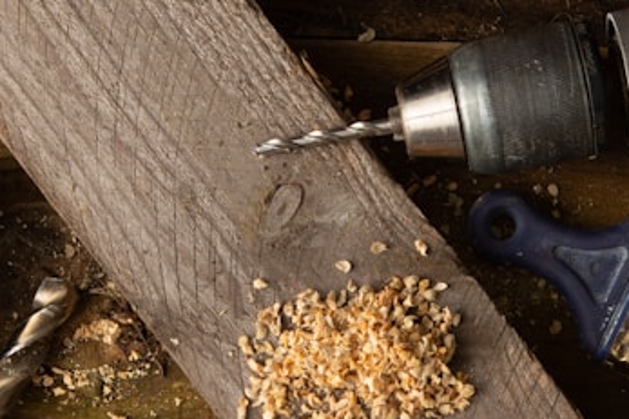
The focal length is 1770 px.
**Question:** Not the pixel distance, the real one: how far is the twist drill bit located at x=329, y=136 from the spot at pixel x=359, y=82? No need to be exact.
**Answer:** 2 inches

**Question:** How far into the scene is the sawdust pile located at x=352, y=367, counting from the camera?
(A) 22 inches
(B) 14 inches
**Answer:** A

**Question:** depth from camera for the twist drill bit located at x=329, y=136
(A) 42 inches
(B) 12 inches
(C) 23 inches
**Answer:** C

